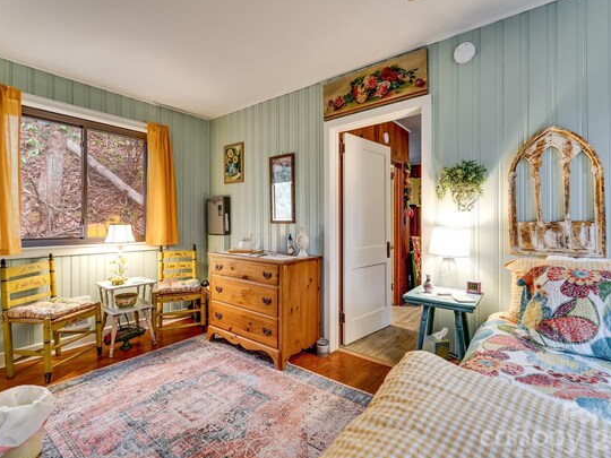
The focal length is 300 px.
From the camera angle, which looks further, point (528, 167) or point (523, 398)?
point (528, 167)

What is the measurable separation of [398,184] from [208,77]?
2.84m

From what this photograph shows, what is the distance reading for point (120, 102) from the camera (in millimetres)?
3424

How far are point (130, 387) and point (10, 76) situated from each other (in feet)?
9.32

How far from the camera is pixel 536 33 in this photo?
1.93m

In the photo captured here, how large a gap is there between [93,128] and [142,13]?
1.70m

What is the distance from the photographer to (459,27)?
2.17 metres

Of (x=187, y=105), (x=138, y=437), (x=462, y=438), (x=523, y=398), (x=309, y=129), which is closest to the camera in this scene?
(x=462, y=438)

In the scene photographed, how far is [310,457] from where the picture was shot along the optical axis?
1630 mm

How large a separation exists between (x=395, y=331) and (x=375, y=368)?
0.95 metres

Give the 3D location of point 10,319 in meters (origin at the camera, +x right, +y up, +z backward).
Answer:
(-2.34, -0.72, -2.53)

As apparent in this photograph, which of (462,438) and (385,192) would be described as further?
(385,192)

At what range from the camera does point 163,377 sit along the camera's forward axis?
2.51 m

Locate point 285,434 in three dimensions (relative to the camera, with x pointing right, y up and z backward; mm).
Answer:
(-112, -1219, -1809)

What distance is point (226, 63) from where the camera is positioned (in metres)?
2.75

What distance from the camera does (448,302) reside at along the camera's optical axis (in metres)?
1.95

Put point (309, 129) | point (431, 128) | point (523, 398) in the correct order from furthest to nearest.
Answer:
point (309, 129) → point (431, 128) → point (523, 398)

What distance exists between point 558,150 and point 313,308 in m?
2.26

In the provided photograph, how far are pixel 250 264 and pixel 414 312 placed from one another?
2572 mm

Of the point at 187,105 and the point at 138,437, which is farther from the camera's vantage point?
the point at 187,105

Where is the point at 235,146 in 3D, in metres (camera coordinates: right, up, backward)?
(-0.87, 1.05, -3.88)

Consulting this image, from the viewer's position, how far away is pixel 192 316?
12.7 ft

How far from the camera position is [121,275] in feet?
10.6
